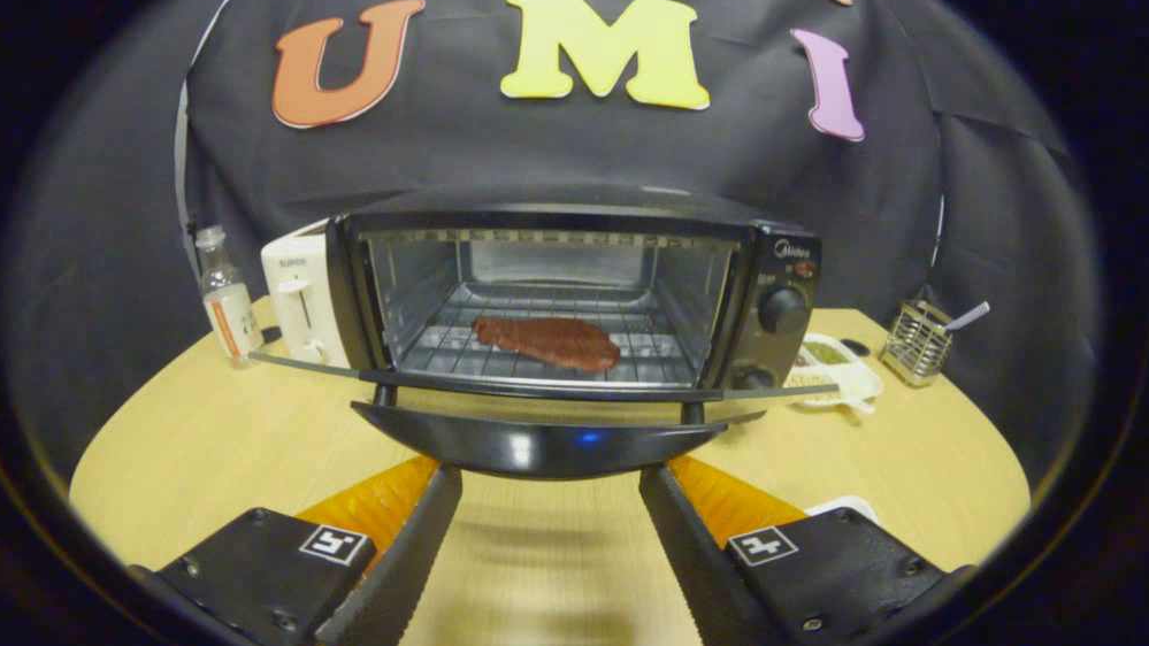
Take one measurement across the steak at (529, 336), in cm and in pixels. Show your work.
Real size ≈ 13.2 cm
Opposite edges: (471, 327), (619, 351)
Apparent size = √((619 - 471)² + (351 - 327)²) = 150 px
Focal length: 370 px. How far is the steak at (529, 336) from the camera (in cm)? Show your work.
Distance = focal length × real size / apparent size = 370 × 13.2 / 150 = 32.6 cm
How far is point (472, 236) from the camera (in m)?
0.22
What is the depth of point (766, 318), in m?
0.22
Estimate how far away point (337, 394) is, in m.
0.32
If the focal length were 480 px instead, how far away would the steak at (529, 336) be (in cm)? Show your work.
Distance = focal length × real size / apparent size = 480 × 13.2 / 150 = 42.2 cm
